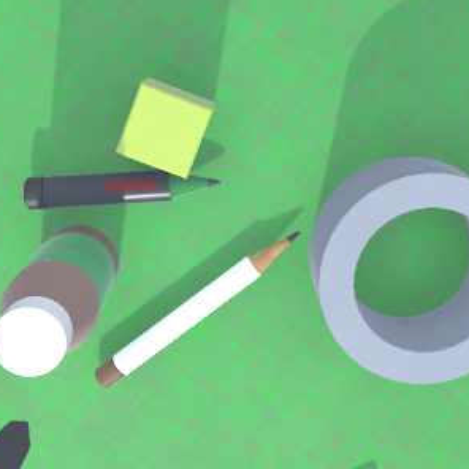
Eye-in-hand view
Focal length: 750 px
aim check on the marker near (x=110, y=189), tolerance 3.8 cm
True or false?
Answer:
false
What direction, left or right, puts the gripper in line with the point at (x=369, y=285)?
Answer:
right
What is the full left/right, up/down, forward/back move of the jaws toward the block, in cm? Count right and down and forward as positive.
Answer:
-5.1, -2.0, 23.8
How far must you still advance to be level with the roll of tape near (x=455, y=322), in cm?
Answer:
25.5
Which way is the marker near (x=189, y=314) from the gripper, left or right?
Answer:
left
